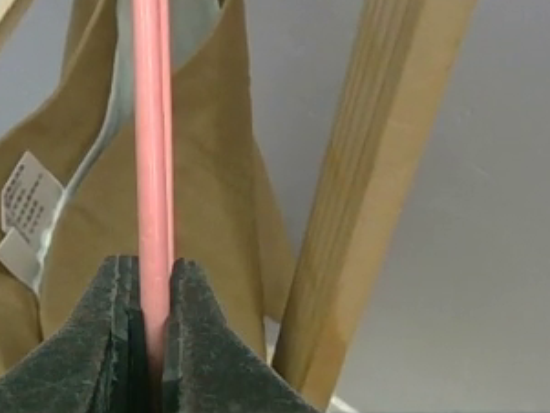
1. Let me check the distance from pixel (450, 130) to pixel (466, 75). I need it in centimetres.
3.6 centimetres.
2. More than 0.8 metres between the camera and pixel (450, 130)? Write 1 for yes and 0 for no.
0
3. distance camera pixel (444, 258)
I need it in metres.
0.487 metres.
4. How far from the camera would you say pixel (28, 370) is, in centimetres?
9.0 centimetres.
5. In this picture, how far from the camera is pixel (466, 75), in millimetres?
414 millimetres.
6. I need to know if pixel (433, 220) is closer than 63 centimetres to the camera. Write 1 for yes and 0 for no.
1
